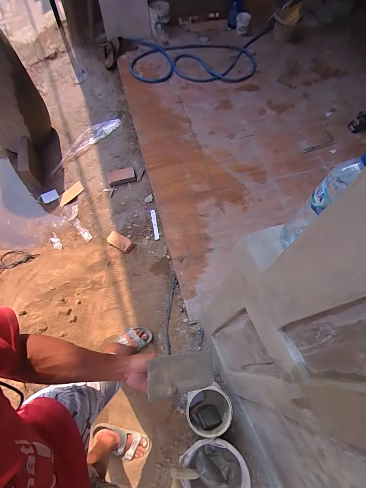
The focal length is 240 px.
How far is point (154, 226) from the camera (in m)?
1.490
